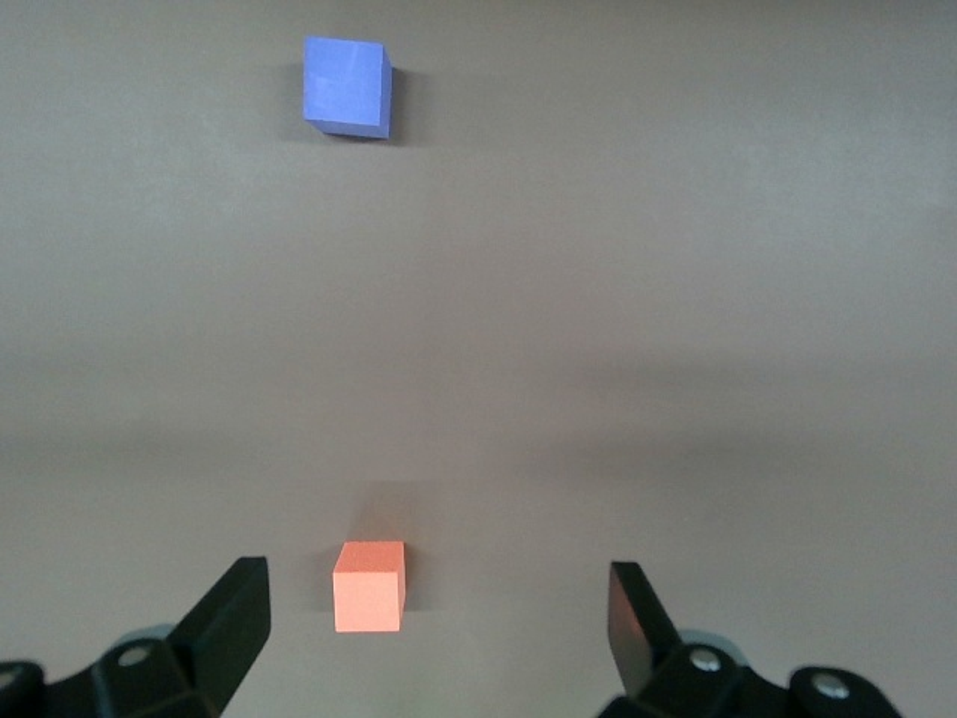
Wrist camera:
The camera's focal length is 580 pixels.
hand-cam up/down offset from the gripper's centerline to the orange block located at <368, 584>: Down: 19.0 cm
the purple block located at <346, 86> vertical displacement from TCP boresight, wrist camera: Up: 23.9 cm
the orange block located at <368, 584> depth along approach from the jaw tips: 35.6 cm
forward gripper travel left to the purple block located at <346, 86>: 31.4 cm
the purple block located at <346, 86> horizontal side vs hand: Left
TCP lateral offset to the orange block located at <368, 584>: Left: 9.2 cm
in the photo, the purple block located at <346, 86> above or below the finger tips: Above
